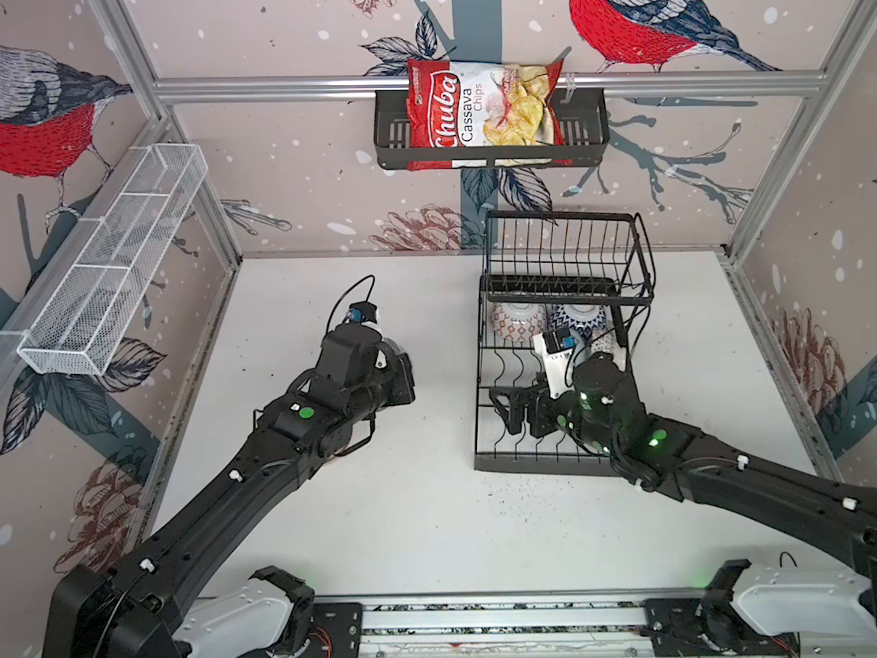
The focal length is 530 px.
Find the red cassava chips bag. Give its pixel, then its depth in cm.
(450, 104), 88.3 cm
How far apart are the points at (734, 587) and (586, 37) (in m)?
0.855
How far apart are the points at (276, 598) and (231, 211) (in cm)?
83.5
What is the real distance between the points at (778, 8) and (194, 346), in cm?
126.0
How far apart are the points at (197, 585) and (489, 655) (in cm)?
47.0
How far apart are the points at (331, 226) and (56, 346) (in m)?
0.627
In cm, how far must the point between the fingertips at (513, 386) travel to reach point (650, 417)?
22.4
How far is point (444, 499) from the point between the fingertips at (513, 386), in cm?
23.0
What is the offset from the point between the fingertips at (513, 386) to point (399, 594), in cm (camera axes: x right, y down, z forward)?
-17.2, 30.2, -3.6
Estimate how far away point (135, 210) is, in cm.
86.8
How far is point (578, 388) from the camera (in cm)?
62.1
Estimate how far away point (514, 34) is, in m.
0.910
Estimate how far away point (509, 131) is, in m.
0.897
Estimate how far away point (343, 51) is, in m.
0.920
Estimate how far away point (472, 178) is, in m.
1.133
